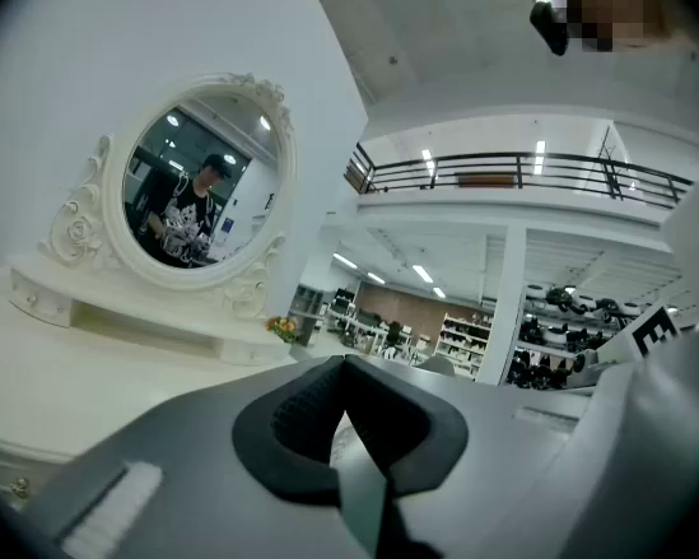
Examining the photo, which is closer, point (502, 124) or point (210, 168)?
point (210, 168)

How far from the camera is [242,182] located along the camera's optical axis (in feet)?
1.67

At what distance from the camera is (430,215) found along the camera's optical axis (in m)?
2.58

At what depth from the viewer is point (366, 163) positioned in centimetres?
358.2

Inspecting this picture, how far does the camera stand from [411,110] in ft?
10.37

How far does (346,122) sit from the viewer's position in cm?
75.1

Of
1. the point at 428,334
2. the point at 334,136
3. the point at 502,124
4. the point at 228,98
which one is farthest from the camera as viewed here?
the point at 428,334

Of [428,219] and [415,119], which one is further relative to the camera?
[415,119]

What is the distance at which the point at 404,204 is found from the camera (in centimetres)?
288.4

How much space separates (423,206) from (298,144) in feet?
8.36

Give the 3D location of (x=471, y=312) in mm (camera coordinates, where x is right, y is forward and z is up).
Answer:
(3875, 5525, -1110)

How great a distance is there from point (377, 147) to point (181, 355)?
15.980 feet

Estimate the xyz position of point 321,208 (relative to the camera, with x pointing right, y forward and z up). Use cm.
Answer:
(-11.9, 77.2, 30.2)

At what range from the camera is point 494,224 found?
198.2 centimetres

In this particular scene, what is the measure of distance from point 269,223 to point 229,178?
18.7 cm

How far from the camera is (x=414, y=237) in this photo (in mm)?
3581

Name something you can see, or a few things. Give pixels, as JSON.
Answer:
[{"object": "knob", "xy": [19, 488]}, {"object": "tabletop", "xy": [52, 369]}]

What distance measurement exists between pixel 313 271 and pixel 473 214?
362.4cm
